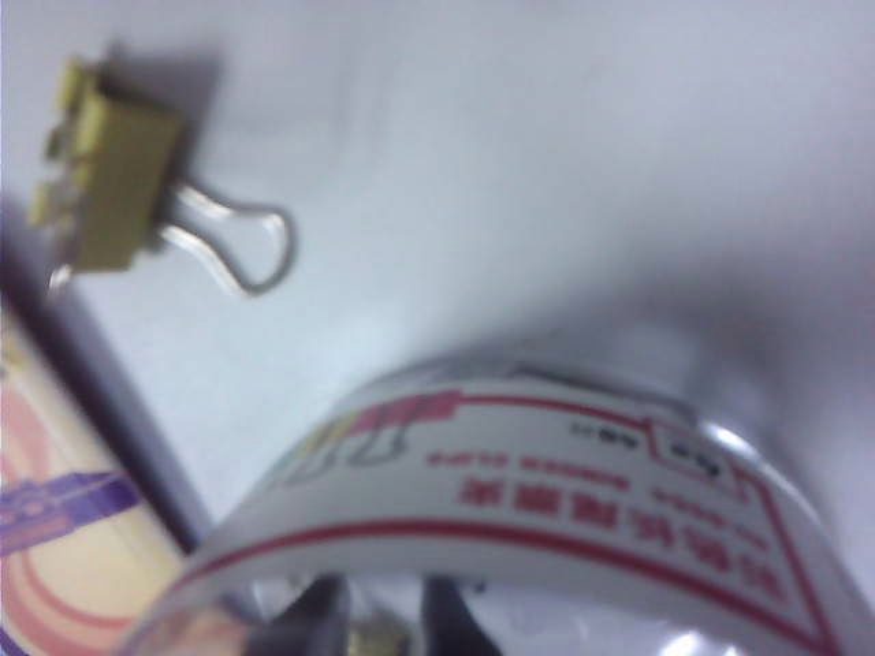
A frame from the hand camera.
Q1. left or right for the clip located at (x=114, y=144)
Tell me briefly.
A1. left

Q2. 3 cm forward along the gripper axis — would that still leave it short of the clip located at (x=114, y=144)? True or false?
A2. False.

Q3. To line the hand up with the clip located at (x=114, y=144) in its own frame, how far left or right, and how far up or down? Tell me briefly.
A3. It's 3.3 cm to the left and 6.1 cm up.

